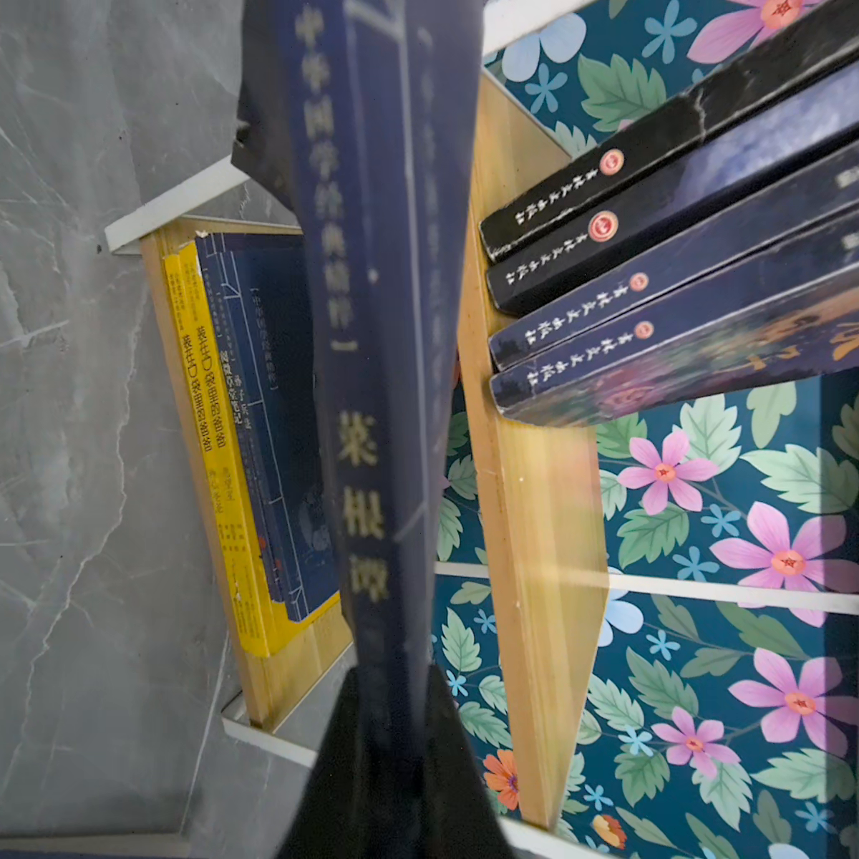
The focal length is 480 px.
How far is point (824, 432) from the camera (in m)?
0.369
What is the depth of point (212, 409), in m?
0.249
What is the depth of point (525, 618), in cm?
19.1
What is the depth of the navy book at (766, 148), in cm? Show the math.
Physical size ~ 1.6 cm
Edges: (751, 118), (781, 175)
Size in pixels = sqrt((781 - 751)**2 + (175 - 118)**2) = 64 px
Depth = focal length * physical size / size in pixels = 480 * 1.6 / 64 = 12.0 cm
